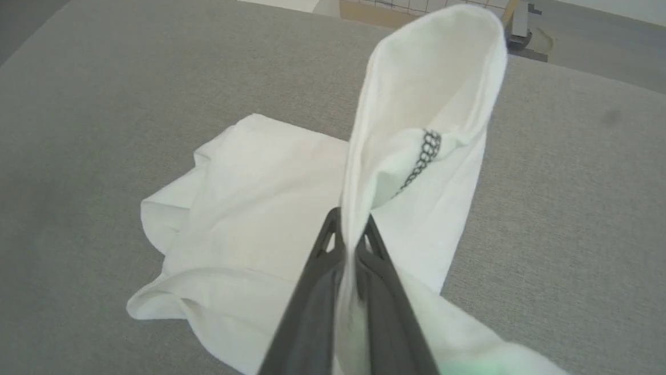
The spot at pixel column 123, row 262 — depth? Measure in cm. ~23.4 cm
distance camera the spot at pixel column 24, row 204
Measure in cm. ~27.0 cm
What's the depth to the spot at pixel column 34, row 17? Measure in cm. ~109.6 cm
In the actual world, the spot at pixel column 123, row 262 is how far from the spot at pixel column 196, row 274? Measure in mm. ~75 mm
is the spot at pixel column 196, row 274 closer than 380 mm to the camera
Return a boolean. true
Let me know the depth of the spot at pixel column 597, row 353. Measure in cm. ~17.7 cm
